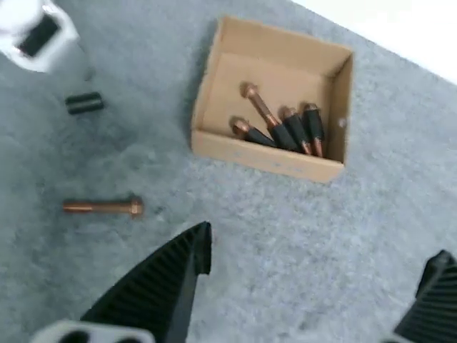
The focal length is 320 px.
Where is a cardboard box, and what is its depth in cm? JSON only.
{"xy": [264, 157], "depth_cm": 31.7}
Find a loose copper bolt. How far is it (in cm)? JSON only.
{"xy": [103, 207], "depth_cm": 30.6}
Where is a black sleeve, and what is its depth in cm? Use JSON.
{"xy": [84, 103], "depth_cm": 33.5}
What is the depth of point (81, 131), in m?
0.336
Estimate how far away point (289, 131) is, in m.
0.359
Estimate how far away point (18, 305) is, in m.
0.272
